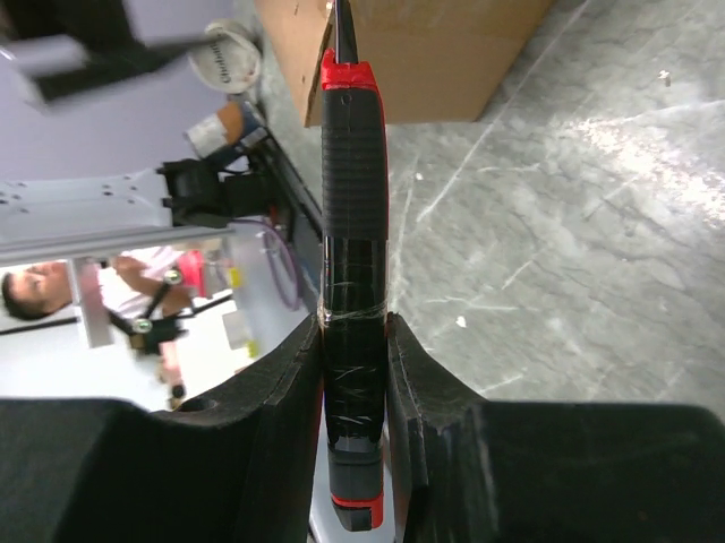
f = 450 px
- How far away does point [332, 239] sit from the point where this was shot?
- It's about 0.114 meters away.
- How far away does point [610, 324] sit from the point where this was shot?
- It's about 0.202 meters away.
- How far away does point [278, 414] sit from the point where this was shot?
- It's about 0.072 meters away.
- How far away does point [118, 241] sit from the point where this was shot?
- It's about 0.891 meters away.
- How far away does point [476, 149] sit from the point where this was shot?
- It's about 0.262 meters away.
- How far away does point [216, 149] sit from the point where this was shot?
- It's about 0.636 meters away.
